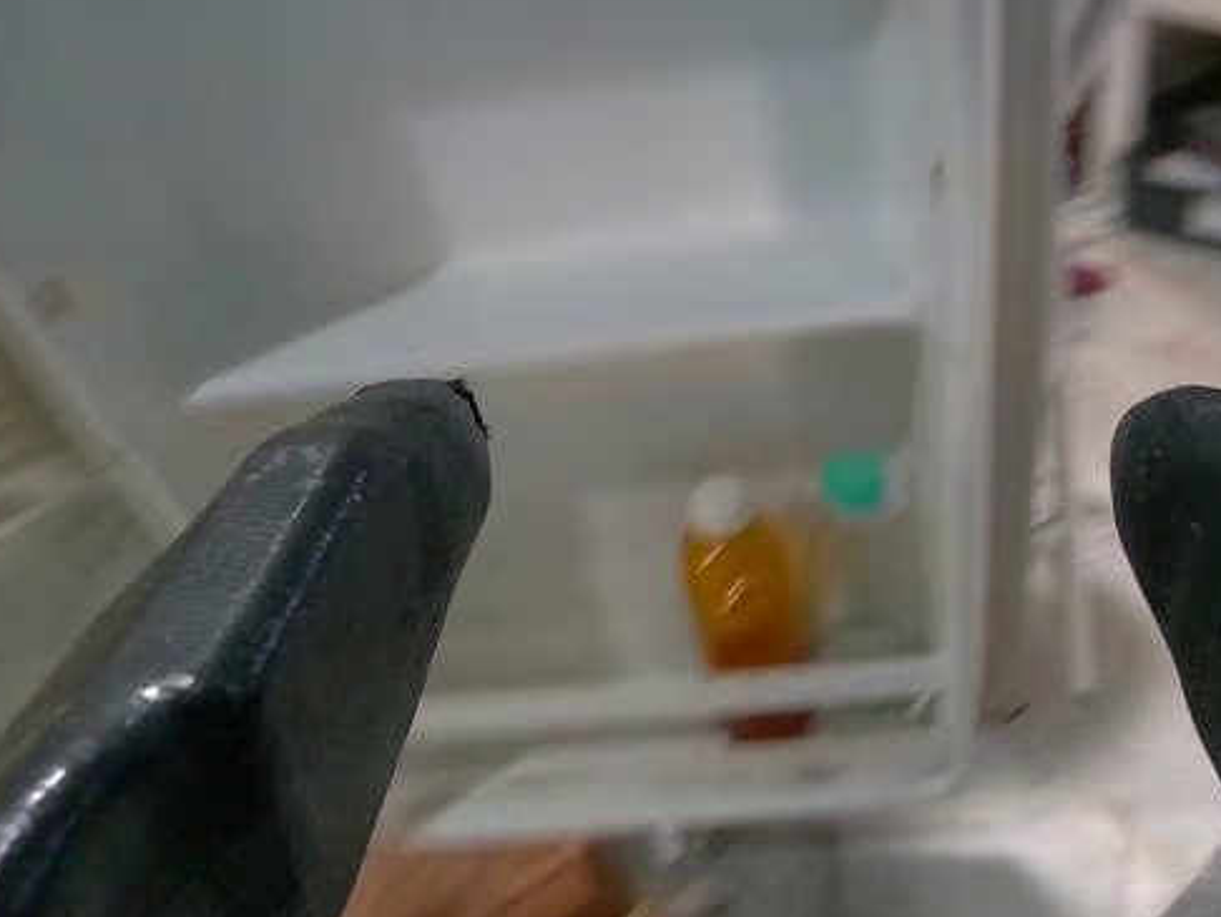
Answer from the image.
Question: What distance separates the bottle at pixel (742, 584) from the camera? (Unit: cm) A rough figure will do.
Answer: About 52 centimetres from the camera.

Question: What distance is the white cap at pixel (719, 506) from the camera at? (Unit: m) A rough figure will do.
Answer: 0.51 metres, roughly.

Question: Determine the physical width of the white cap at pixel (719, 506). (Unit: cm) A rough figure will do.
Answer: Approximately 3 centimetres.

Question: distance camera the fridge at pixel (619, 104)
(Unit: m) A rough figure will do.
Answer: 0.40 metres from the camera.

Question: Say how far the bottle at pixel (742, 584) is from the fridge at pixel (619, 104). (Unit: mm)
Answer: I get 248 millimetres.

